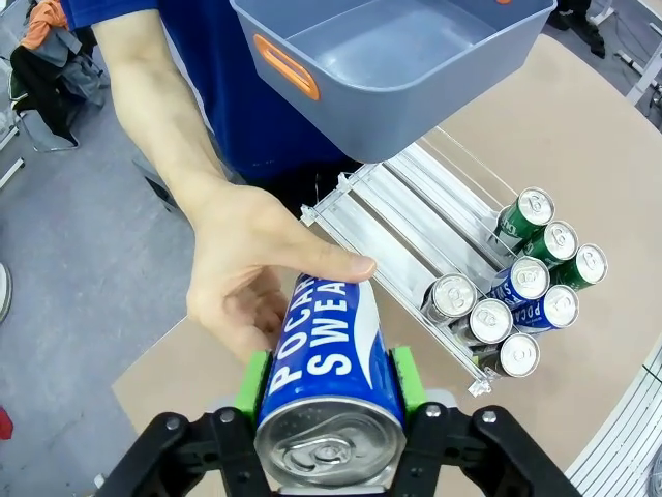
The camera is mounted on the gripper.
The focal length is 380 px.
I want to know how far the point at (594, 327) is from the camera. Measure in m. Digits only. 0.493
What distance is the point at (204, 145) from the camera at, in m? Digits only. 0.275
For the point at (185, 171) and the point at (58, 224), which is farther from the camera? point at (58, 224)
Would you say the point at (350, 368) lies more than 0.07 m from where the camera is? yes
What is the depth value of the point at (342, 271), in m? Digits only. 0.185
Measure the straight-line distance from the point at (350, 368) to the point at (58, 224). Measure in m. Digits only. 2.129
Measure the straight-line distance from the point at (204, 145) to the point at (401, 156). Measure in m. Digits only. 0.398
